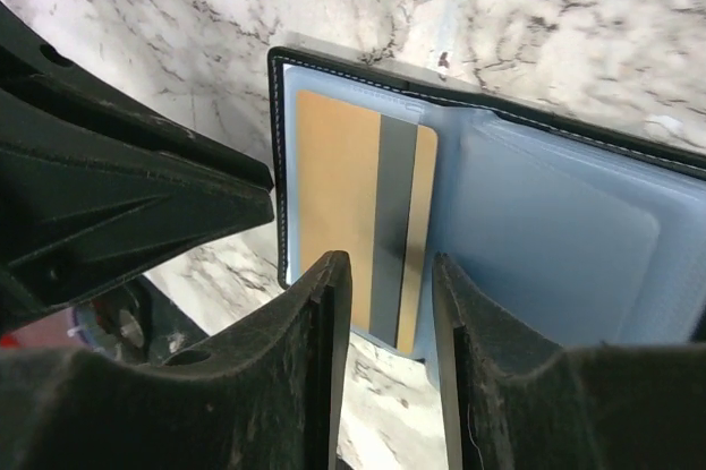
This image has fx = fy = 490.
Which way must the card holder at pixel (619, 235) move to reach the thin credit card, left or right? left
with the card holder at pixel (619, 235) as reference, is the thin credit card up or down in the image up
